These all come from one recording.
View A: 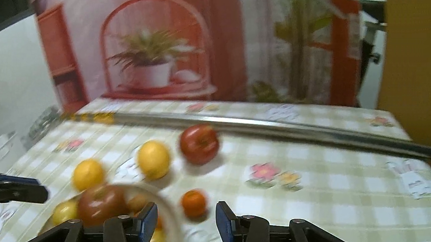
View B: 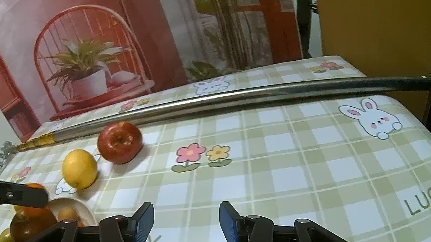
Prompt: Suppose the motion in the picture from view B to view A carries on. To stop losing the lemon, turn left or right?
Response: Right.

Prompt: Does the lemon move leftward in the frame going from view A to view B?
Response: Yes.

